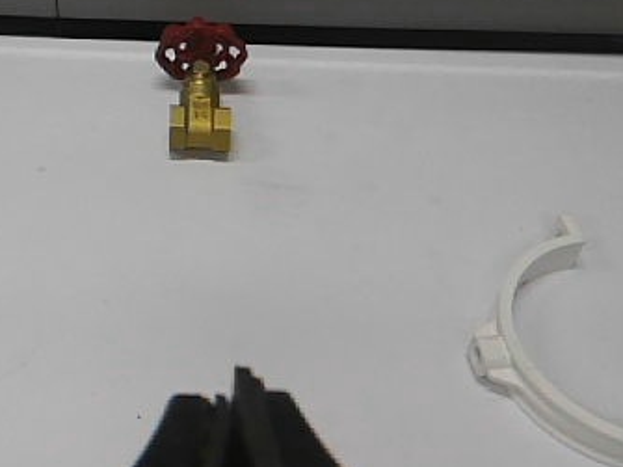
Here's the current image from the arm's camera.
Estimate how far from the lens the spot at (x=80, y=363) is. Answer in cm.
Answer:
40.0 cm
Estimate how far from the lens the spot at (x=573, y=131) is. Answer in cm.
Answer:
55.5 cm
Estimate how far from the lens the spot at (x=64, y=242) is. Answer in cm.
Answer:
44.7 cm
